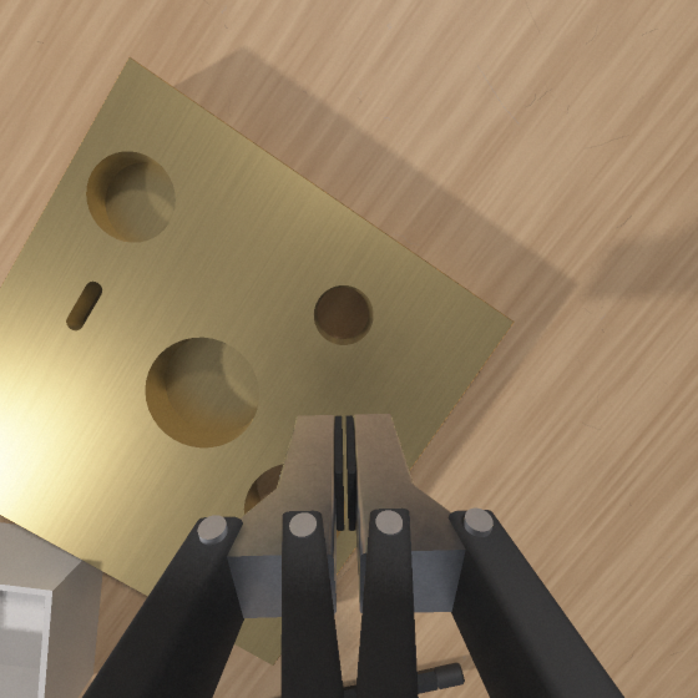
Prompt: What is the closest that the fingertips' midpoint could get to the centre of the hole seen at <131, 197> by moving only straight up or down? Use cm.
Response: 11 cm

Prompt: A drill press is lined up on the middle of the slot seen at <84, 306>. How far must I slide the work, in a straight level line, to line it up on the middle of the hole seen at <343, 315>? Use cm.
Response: 10 cm

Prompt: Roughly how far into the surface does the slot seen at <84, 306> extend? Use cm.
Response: 1 cm

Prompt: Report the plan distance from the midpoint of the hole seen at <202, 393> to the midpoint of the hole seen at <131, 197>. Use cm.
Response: 8 cm

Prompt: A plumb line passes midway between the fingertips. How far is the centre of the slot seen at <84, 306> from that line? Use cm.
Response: 10 cm

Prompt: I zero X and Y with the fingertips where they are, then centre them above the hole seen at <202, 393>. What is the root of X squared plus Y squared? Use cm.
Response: 5 cm

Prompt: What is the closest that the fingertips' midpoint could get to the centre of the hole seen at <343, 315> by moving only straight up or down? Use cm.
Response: 3 cm

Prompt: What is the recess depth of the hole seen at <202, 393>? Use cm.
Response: 2 cm

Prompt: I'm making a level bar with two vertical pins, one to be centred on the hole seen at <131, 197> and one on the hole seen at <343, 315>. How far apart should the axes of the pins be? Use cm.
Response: 9 cm

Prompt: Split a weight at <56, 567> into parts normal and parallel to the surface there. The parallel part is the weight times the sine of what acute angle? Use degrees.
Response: 90°

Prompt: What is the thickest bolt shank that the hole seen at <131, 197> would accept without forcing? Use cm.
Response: 3 cm

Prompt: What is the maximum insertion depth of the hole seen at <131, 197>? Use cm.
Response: 1 cm

